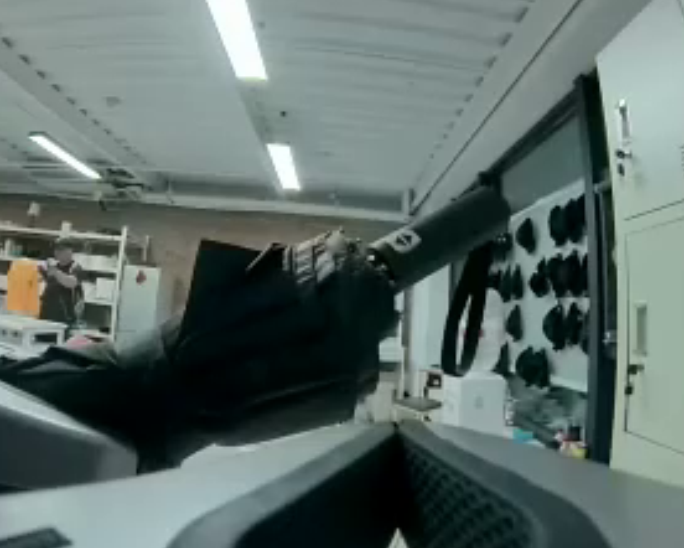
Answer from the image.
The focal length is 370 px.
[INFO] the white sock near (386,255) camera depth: white sock not found
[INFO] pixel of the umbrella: (231,350)
